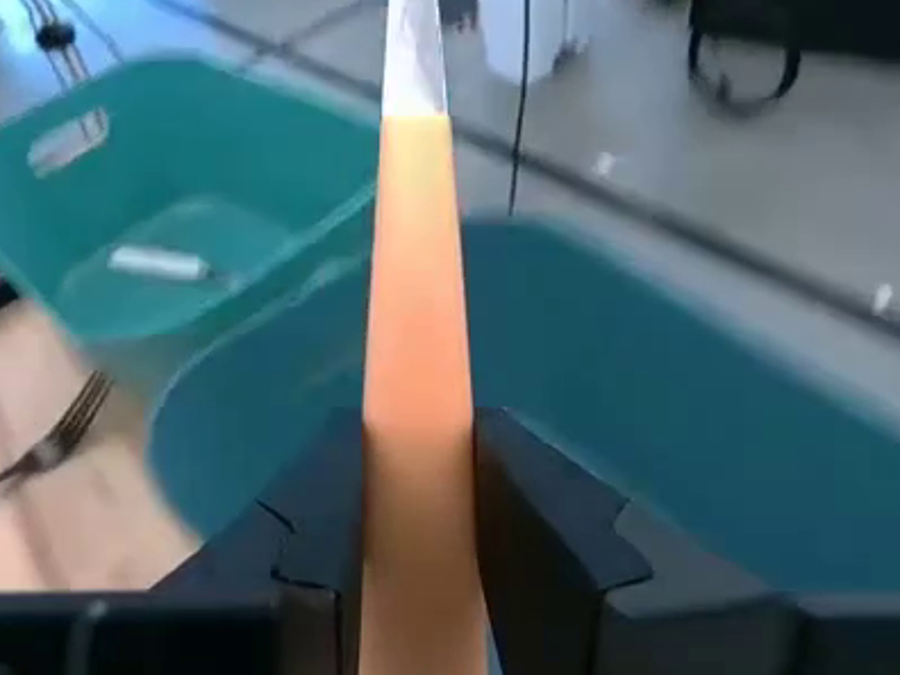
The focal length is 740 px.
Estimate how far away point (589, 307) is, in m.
0.30
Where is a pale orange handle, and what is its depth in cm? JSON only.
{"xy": [423, 623], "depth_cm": 9.3}
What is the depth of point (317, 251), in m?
0.33
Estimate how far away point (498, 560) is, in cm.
9.0
